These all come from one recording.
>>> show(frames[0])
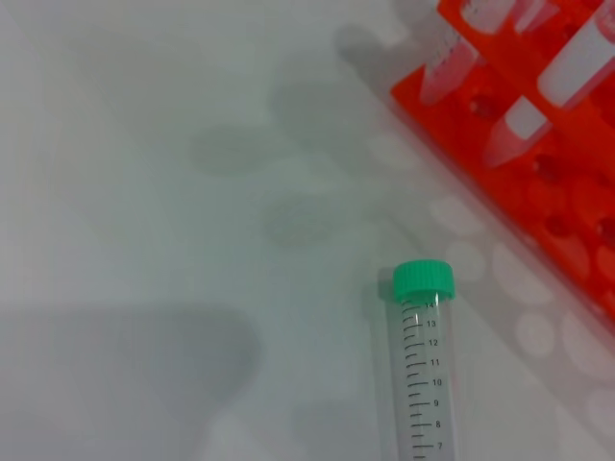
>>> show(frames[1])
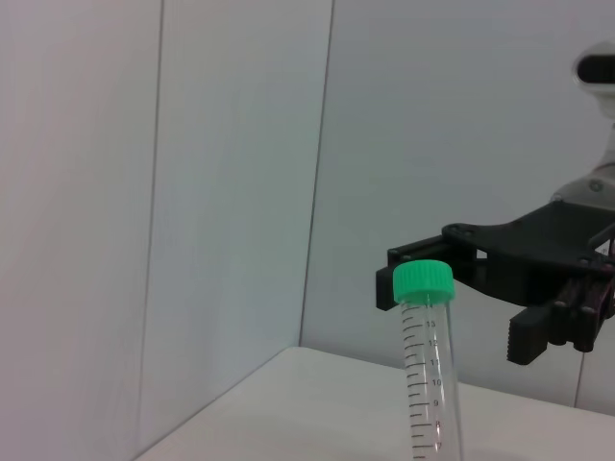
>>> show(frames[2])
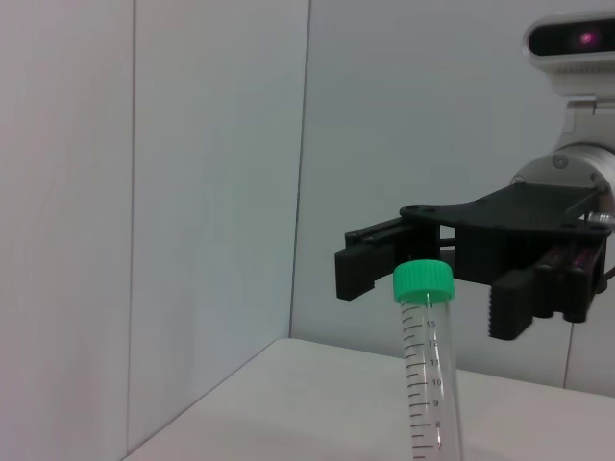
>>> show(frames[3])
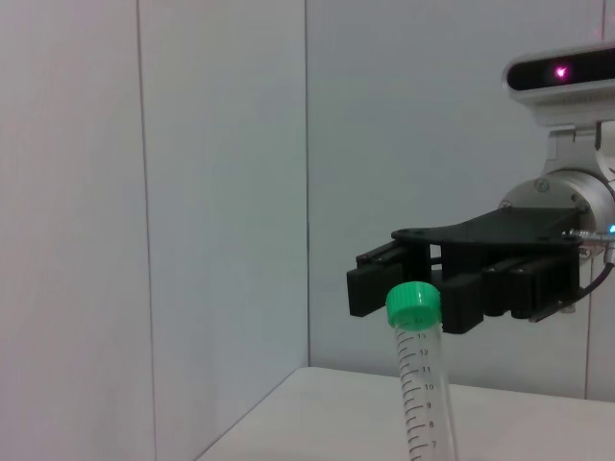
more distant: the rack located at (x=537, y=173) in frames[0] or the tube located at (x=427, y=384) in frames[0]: the rack
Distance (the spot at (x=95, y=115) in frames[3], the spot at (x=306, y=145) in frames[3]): 45.5cm
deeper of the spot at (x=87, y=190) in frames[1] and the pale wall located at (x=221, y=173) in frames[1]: the pale wall located at (x=221, y=173) in frames[1]
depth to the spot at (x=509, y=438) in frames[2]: 63.0cm
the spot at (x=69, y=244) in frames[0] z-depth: 19.3cm
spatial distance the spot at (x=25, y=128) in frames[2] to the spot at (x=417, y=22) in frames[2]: 56.3cm
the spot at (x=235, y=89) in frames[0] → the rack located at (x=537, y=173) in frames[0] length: 12.5cm
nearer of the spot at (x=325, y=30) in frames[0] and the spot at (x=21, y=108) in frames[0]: the spot at (x=21, y=108) in frames[0]
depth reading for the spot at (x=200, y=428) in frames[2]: 60.3cm
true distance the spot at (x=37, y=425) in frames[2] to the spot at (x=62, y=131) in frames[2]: 21.4cm
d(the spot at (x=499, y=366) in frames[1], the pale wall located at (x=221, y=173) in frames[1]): 48.2cm
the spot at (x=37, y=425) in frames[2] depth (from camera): 43.1cm
